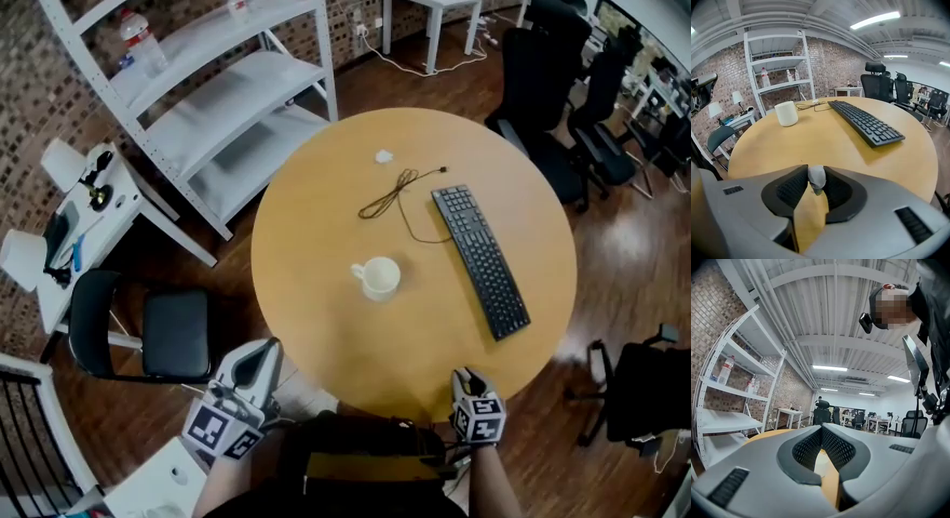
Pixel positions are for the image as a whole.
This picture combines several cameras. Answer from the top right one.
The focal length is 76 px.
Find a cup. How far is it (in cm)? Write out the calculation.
Pixel: (786, 113)
Edge pixels: (783, 102), (790, 125)
Size in pixels = √((790 - 783)² + (125 - 102)²) = 24 px
Physical size ≈ 9.4 cm
Depth = focal length × physical size / size in pixels = 76 × 9.4 / 24 = 29.8 cm
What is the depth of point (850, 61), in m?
2.077
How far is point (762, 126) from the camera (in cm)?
36.3
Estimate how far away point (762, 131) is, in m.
0.306
